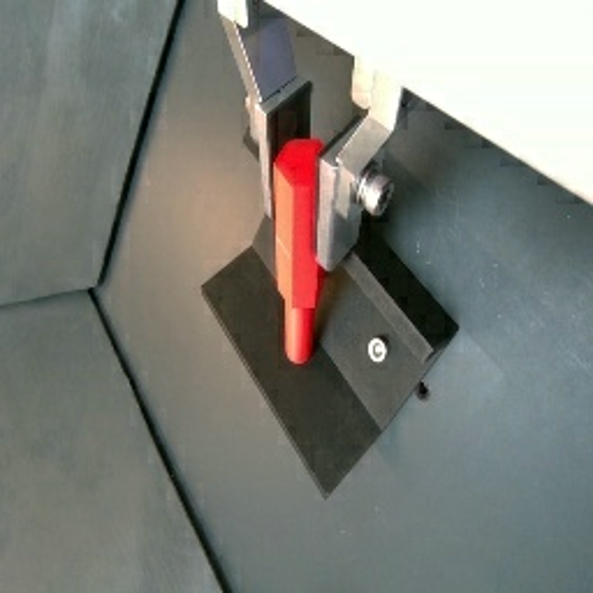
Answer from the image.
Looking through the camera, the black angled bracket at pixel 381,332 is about 19.1 cm away.
